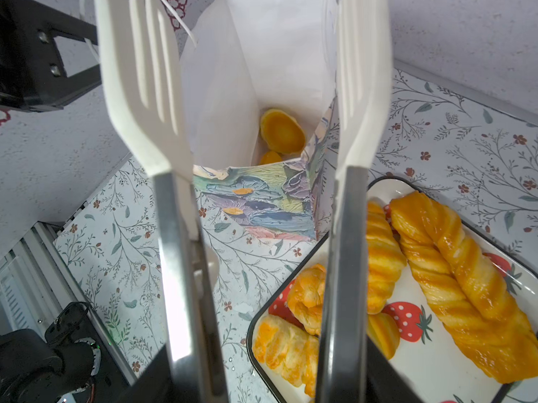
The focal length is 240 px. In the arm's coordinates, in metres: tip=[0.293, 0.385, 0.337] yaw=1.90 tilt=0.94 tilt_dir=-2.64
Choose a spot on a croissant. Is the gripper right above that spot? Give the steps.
Croissant: pixel (472, 303)
Where the gripper would land: (312, 312)
Gap right in the picture ≈ 0.204 m
Gap up in the picture ≈ 0.009 m
Picture right, in the arm's axes = (cos(yaw), sin(yaw)) = (cos(1.90), sin(1.90)) = (-0.323, 0.946)
Picture up, in the arm's axes = (-sin(yaw), cos(yaw)) = (-0.946, -0.323)
Move = gap right × picture right + gap up × picture up = 0.204 × (-0.323, 0.946) + 0.009 × (-0.946, -0.323) = (-0.074, 0.190) m
Goal = tip + move = (0.293, 0.385) + (-0.074, 0.190) = (0.219, 0.575) m
Distance to move = √((-0.074)² + 0.190²) = 0.204 m
Lined up (within 0.02 m)? 0.204 ≥ 0.02, so no
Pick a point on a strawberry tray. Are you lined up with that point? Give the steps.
Strawberry tray: pixel (448, 382)
Where the gripper would land: (312, 312)
Gap right in the picture ≈ 0.163 m
Gap up in the picture ≈ -0.077 m
Picture right, in the arm's axes = (cos(yaw), sin(yaw)) = (cos(1.90), sin(1.90)) = (-0.323, 0.946)
Picture up, in the arm's axes = (-sin(yaw), cos(yaw)) = (-0.946, -0.323)
Move = gap right × picture right + gap up × picture up = 0.163 × (-0.323, 0.946) + (-0.077) × (-0.946, -0.323) = (0.020, 0.179) m
Goal = tip + move = (0.293, 0.385) + (0.020, 0.179) = (0.313, 0.564) m
Distance to move = √(0.020² + 0.179²) = 0.180 m
Lined up (within 0.02 m)? 0.180 ≥ 0.02, so no
